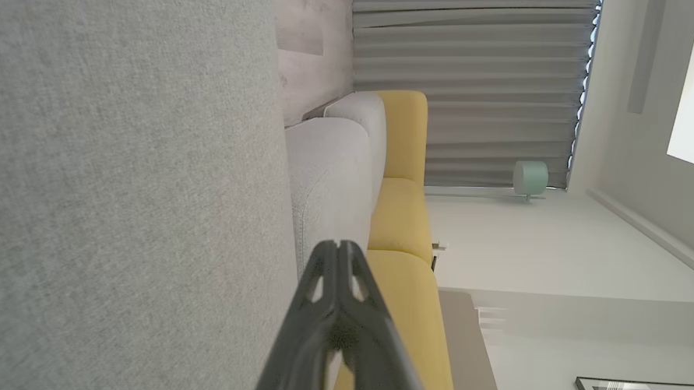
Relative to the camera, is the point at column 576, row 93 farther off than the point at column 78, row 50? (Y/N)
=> Y
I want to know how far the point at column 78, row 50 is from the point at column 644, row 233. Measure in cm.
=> 339 cm
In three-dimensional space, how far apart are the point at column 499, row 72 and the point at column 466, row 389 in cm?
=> 288 cm
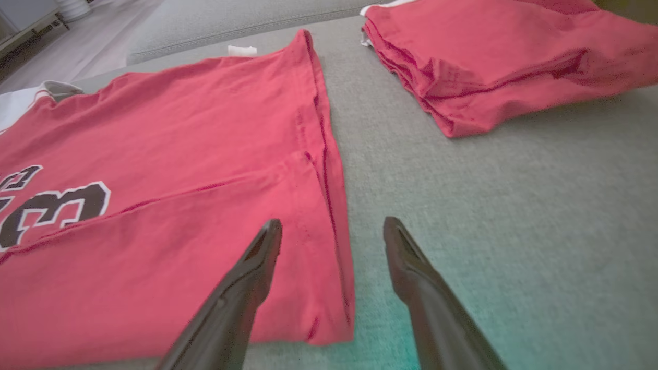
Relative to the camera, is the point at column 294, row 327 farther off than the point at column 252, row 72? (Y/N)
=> N
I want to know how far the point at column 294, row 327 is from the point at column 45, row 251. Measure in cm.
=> 15 cm
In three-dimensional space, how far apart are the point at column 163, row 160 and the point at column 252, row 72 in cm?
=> 10 cm
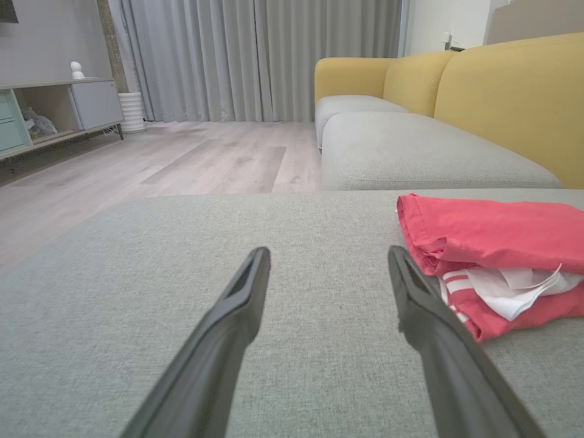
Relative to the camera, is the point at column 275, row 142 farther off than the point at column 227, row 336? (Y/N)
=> Y
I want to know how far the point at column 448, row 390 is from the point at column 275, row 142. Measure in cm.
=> 260 cm
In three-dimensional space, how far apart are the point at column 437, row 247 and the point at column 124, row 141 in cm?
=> 300 cm
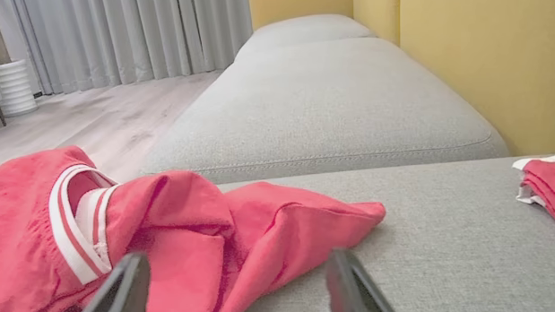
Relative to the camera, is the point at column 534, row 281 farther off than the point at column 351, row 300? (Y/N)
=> Y
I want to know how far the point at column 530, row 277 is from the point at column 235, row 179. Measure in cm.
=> 43 cm
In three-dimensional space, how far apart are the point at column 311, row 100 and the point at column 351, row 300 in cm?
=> 69 cm
